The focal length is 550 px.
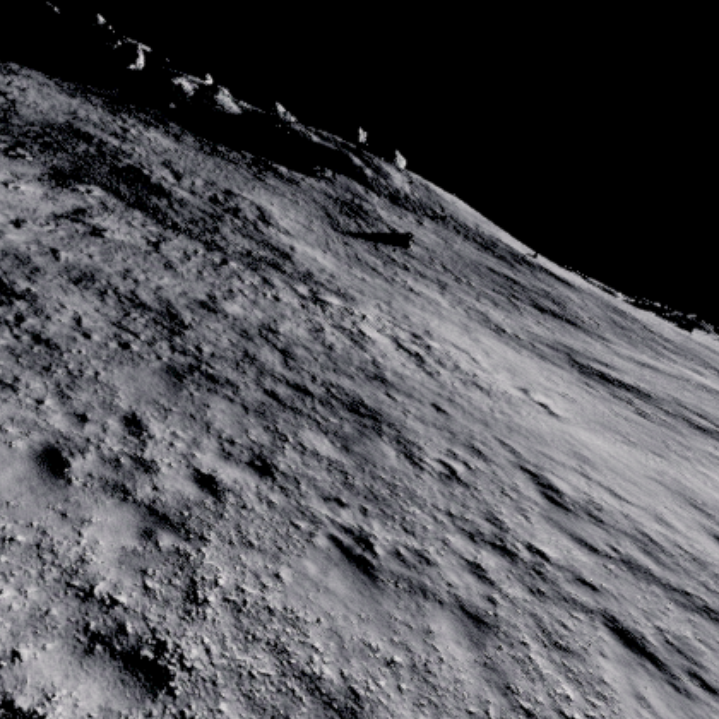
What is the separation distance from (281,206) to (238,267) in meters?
18.2

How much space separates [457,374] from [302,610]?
1396cm

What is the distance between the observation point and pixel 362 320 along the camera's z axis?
21.1 meters

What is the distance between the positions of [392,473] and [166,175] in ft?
99.9

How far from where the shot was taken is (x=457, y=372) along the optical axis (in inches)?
756

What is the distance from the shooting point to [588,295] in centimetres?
6199

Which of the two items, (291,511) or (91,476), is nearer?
(91,476)

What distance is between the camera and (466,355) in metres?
22.2

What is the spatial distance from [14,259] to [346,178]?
48.1 metres

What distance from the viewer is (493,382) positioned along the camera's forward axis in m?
19.6

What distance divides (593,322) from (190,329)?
139 feet

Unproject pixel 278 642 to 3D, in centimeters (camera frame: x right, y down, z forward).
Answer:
(-81, 284, 524)

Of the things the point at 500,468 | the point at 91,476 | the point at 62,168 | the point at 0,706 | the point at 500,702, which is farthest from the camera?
the point at 62,168

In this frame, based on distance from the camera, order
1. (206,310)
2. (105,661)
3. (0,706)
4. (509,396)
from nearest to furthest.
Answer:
(0,706), (105,661), (206,310), (509,396)

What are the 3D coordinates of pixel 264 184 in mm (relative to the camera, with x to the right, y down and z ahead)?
(-7331, -13350, 43537)

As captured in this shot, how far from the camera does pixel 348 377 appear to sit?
572 inches

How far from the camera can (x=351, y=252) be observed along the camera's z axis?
35299 millimetres

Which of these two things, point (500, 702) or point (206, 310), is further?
point (206, 310)

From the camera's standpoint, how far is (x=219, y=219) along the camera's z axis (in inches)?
1181

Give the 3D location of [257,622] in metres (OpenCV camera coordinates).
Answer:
(-1.05, 2.71, 5.42)

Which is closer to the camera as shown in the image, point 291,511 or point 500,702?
point 500,702

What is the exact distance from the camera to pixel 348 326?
1966 cm

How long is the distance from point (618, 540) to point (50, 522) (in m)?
9.68
